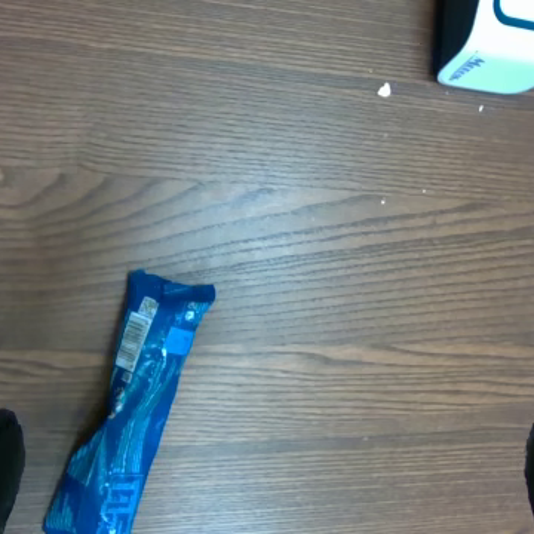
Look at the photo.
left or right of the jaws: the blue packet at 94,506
Left.
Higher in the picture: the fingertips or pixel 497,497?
The fingertips.
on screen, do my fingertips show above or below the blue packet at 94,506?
Above.
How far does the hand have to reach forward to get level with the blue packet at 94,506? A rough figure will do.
139 millimetres.
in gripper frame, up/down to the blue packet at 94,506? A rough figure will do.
202 millimetres down.
